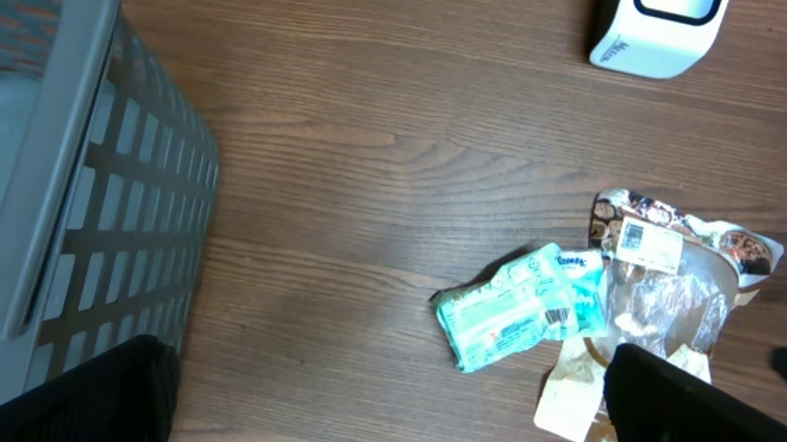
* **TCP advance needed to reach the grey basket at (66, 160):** 7 centimeters
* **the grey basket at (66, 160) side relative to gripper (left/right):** left
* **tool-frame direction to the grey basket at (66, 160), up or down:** up
